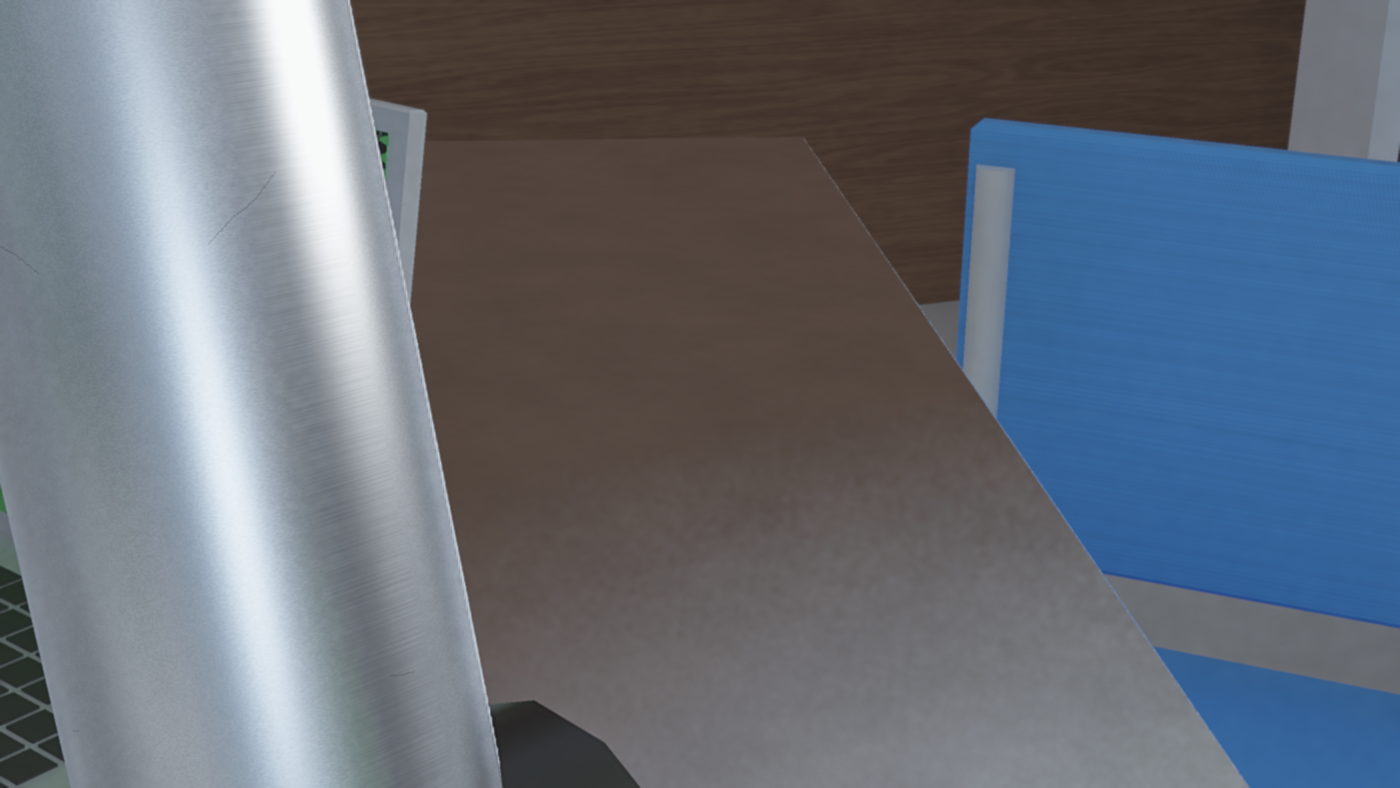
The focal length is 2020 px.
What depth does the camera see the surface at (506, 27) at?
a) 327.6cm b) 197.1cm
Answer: a) 327.6cm
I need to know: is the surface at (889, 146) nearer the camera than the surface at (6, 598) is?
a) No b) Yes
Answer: a) No
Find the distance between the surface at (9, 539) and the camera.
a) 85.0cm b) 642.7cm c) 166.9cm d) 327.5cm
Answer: a) 85.0cm
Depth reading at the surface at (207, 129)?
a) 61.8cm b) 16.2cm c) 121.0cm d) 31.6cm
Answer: d) 31.6cm
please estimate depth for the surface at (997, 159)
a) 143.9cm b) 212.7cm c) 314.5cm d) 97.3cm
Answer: a) 143.9cm
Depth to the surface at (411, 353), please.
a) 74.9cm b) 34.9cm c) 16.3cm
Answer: b) 34.9cm
